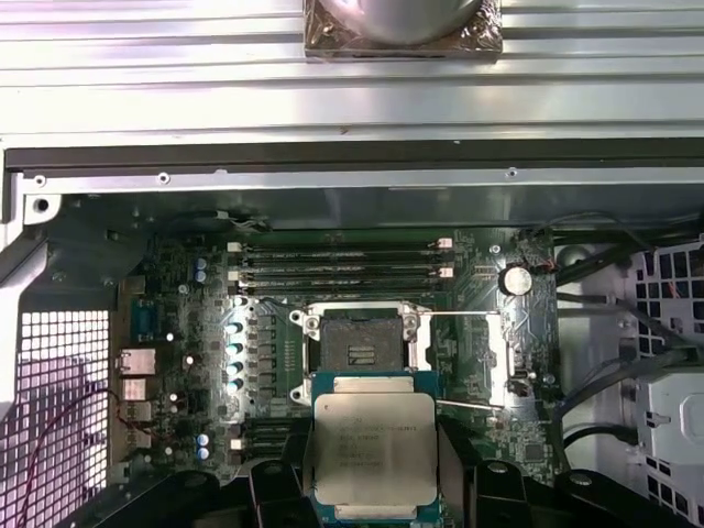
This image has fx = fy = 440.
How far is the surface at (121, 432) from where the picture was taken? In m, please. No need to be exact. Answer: approx. 0.29 metres
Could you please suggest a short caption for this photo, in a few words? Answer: Gripper holding a processor near its socket
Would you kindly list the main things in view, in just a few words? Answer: Processor, gripper, motherboard, memory slots, cables, metal case
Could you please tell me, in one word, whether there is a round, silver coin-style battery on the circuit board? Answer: Yes
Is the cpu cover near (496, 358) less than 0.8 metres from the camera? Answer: yes
